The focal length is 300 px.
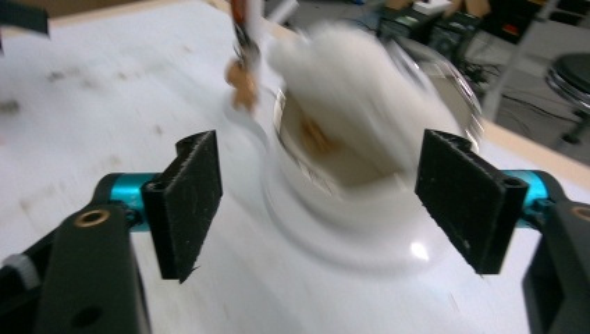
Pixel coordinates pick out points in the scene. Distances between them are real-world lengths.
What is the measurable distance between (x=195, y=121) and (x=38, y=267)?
264 millimetres

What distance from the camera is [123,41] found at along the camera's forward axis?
0.43 m

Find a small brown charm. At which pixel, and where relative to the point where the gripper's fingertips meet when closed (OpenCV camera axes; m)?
(244, 84), offset (-0.059, -0.089, 0.189)

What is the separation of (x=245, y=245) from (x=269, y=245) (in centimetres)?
1.7

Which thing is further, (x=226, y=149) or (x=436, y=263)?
(x=226, y=149)

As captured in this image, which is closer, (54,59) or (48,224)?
(48,224)

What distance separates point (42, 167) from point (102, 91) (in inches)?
4.81

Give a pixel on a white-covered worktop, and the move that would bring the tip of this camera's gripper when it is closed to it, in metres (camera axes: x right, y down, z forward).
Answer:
(89, 105), offset (-0.230, -0.073, 0.212)

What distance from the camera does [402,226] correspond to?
22.8 centimetres

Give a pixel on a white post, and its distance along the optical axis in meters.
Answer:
(252, 17), 0.259 meters

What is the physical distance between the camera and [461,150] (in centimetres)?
8.7

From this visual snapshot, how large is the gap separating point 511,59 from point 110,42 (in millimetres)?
1668

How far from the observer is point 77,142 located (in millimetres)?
283

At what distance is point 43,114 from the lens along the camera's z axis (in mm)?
308

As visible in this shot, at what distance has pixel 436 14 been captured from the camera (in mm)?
1439

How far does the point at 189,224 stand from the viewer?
0.09 metres

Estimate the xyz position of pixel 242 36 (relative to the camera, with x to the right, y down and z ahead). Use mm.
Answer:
(-47, -117, 272)

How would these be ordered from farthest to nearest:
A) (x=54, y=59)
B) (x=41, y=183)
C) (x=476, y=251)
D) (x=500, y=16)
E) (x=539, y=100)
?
1. (x=500, y=16)
2. (x=539, y=100)
3. (x=54, y=59)
4. (x=41, y=183)
5. (x=476, y=251)

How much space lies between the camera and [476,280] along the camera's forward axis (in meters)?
0.21

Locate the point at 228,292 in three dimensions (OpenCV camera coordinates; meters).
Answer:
(-0.043, 0.082, 0.197)

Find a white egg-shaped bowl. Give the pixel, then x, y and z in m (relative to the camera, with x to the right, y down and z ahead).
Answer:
(362, 202), at (0.038, 0.020, 0.171)
